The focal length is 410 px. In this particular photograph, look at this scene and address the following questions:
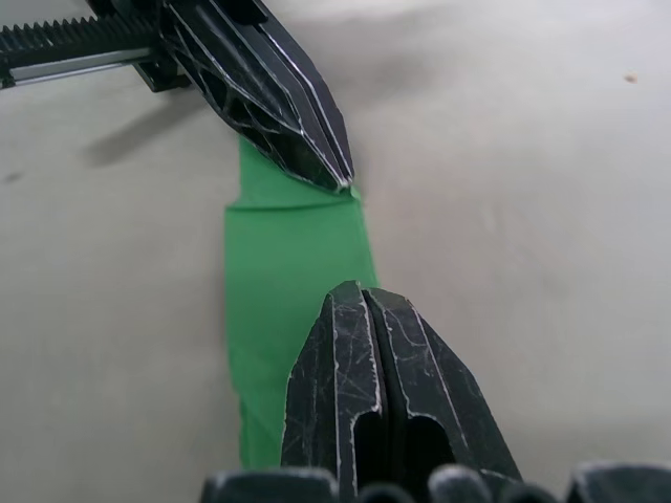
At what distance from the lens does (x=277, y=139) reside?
0.119 meters

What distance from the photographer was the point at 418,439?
0.197 ft

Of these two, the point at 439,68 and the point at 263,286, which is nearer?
the point at 263,286

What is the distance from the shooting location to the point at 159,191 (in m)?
0.122

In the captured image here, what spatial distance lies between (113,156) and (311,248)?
0.240 ft

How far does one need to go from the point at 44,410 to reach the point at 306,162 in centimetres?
8.8

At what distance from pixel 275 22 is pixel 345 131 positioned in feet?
0.129

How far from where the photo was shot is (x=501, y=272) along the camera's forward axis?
0.107m

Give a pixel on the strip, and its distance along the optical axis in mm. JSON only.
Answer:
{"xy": [276, 266], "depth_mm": 109}

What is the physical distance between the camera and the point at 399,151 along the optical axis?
12.8 cm

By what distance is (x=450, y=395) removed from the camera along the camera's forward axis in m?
0.063

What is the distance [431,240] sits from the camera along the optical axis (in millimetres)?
112

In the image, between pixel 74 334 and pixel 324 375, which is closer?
pixel 324 375

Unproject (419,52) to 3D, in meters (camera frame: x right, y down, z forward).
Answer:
(0.032, -0.075, 0.156)

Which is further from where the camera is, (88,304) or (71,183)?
(71,183)

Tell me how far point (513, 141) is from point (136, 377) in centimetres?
12.7

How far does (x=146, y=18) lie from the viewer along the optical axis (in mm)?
125

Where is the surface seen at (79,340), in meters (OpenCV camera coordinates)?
(-0.063, 0.022, 0.100)
